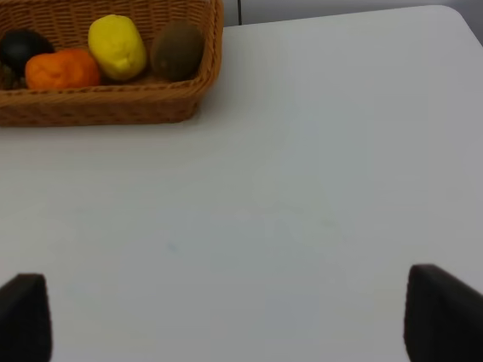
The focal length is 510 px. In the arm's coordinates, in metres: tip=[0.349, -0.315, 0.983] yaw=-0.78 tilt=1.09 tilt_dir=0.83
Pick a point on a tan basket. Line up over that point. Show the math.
Tan basket: pixel (83, 98)
Where the gripper would land: below the picture
Offset right in the picture ≈ -0.139 m
Offset up in the picture ≈ 0.308 m
Picture right, in the arm's axes = (cos(yaw), sin(yaw)) = (cos(-0.78), sin(-0.78)) = (0.711, -0.703)
Picture up, in the arm's axes = (-sin(yaw), cos(yaw)) = (0.703, 0.711)
Move = offset right × picture right + offset up × picture up = -0.139 × (0.711, -0.703) + 0.308 × (0.703, 0.711) = (0.118, 0.317) m
Target = tip + move = (0.349, -0.315) + (0.118, 0.317) = (0.467, 0.002) m
Length of the move = √(0.118² + 0.317²) = 0.338 m
Lined up to begin with (within 0.02 m)? 0.338 ≥ 0.02, so no
